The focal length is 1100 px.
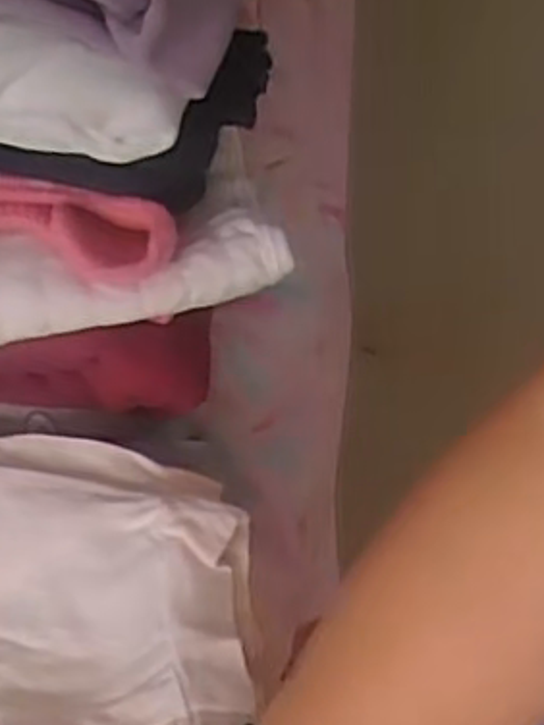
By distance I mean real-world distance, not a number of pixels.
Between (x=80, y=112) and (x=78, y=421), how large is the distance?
0.176 meters

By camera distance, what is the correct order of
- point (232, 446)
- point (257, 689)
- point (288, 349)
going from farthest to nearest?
point (288, 349) → point (232, 446) → point (257, 689)

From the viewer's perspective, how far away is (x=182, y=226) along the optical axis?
0.516m

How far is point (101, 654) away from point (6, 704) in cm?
4.2

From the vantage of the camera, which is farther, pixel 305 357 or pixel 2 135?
pixel 305 357

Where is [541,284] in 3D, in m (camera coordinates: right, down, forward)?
(0.472, -0.140, 1.988)

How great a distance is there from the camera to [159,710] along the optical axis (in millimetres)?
413

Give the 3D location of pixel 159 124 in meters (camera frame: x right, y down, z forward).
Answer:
(-0.045, -0.095, 0.433)

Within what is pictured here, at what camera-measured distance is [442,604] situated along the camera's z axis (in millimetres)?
335

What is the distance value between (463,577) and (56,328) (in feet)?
0.723

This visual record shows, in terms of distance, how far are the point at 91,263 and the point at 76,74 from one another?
8.1 cm

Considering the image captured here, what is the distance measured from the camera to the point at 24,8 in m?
0.416

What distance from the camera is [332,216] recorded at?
792 millimetres

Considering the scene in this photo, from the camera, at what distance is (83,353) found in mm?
492

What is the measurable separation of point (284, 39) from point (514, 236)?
3.927ft

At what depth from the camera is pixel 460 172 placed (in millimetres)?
1805

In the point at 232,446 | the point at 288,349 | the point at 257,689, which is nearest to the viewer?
the point at 257,689

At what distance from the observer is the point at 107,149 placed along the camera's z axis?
442 mm

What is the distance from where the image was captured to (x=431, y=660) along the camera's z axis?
0.339m

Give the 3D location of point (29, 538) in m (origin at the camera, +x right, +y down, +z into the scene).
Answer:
(-0.105, 0.076, 0.471)

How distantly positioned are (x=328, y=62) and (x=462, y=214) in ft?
3.324
